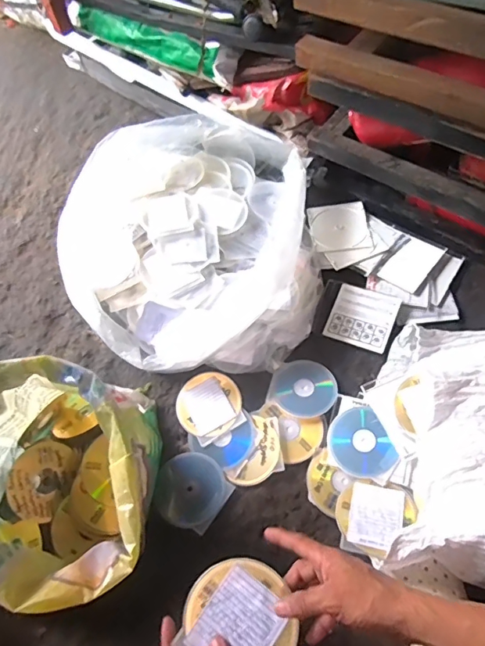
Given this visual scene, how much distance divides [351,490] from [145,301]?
19.83 inches

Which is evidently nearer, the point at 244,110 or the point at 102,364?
the point at 102,364

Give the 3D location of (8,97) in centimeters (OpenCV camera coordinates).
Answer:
(-65.7, -63.3, 130.1)

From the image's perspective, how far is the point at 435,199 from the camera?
840 millimetres

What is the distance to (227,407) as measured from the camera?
83.6 cm

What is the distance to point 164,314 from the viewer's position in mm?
884

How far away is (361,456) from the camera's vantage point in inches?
30.46

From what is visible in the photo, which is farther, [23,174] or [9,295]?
[23,174]

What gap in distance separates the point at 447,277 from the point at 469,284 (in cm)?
5.9

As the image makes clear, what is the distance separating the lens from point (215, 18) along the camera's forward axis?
0.942 m

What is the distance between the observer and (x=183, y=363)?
0.826m

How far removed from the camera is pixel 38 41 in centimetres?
140.3

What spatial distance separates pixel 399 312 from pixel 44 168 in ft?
3.038

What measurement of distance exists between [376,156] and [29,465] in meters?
0.798

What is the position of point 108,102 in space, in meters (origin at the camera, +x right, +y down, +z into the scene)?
(-0.364, -0.599, 1.258)

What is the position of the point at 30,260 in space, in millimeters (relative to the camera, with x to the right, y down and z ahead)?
(-468, -139, 1025)

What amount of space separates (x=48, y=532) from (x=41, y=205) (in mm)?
755

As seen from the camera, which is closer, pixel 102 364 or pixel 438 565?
pixel 438 565

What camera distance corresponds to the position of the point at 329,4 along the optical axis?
0.719 metres

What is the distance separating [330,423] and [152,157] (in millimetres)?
677

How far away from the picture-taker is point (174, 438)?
0.832m

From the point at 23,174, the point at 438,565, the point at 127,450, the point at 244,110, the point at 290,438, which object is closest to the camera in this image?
the point at 127,450

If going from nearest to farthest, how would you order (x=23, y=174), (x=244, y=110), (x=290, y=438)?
(x=290, y=438) → (x=244, y=110) → (x=23, y=174)
